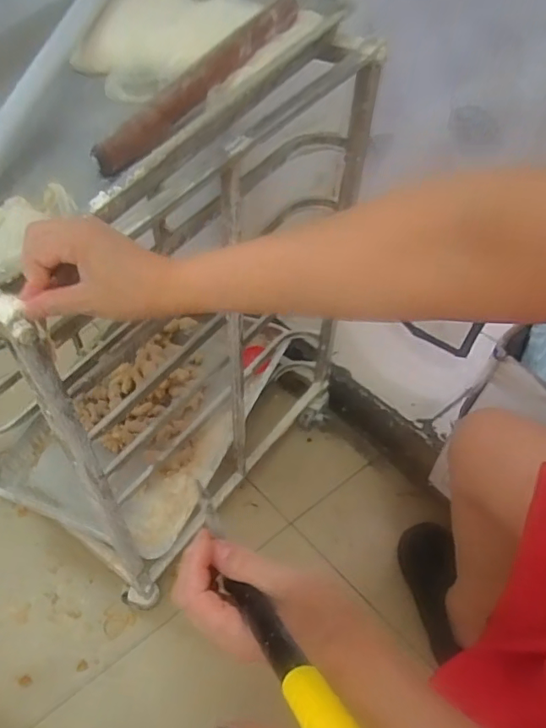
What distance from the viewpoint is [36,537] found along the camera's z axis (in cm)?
103.7

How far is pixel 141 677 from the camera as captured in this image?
2.924 feet

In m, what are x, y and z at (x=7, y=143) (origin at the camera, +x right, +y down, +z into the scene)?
(-0.300, -0.237, 0.624)

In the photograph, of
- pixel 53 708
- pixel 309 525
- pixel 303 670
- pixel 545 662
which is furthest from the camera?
pixel 309 525

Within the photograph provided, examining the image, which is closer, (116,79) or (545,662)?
(545,662)

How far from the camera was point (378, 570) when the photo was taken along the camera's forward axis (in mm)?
1051

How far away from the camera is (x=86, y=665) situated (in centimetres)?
89.4

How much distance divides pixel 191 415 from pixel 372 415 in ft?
1.304

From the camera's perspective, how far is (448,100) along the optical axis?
1.065 meters

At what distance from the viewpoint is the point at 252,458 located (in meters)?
1.121

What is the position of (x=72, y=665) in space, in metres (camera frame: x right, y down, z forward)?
(-0.376, 0.566, 0.894)

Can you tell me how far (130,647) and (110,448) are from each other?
1.248 ft

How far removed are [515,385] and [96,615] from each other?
0.824m

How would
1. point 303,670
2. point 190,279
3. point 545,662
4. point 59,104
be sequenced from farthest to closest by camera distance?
point 59,104 → point 545,662 → point 190,279 → point 303,670

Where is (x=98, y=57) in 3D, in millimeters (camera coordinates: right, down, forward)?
(-231, -379, 751)

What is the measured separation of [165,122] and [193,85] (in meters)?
0.050

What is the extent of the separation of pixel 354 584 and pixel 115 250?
0.843 meters

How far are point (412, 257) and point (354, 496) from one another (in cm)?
88.1

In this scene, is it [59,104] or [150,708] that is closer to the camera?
[59,104]

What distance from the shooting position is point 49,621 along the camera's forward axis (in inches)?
37.18

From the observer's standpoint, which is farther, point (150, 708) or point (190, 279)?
point (150, 708)

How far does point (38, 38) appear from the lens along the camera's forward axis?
909 mm

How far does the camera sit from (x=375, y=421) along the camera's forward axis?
1.200 meters
